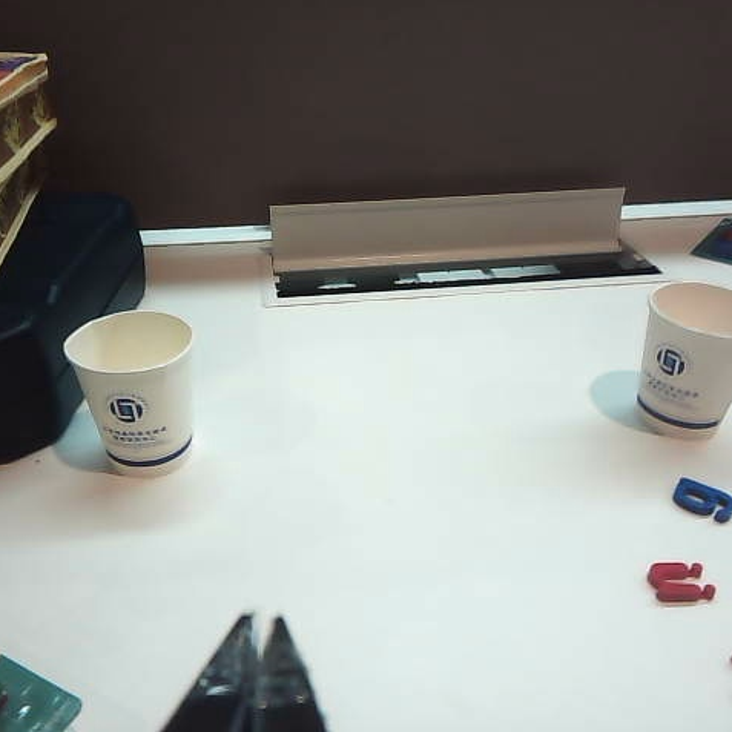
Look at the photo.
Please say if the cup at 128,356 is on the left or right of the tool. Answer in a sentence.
With the gripper as reference, the cup at 128,356 sits to the left.
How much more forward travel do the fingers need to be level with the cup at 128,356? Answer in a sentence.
Ignoring sideways offset, the cup at 128,356 is ahead of the fingertips along the gripper's axis by 32.2 centimeters.
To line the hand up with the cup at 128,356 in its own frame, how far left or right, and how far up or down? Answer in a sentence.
The in-plane displacement from the gripper axis to the cup at 128,356 amounts to 12.0 centimeters left and 12.9 centimeters down.
